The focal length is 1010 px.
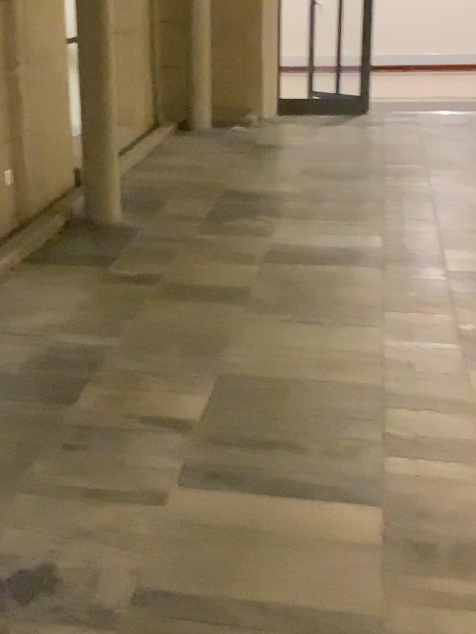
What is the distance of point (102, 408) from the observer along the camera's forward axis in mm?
3503

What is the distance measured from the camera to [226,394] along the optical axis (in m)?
3.63

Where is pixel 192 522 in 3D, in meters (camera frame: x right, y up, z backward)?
(-0.13, -0.57, -2.84)

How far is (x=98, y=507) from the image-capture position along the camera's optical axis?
290 cm

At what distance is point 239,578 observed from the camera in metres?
2.59

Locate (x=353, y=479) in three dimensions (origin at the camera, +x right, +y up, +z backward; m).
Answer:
(0.34, -0.48, -3.08)

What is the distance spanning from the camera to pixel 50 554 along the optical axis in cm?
267

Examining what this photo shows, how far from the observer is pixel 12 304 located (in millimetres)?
4477

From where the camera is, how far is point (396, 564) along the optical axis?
2664mm

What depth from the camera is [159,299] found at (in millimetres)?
4545

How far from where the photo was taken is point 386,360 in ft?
12.9
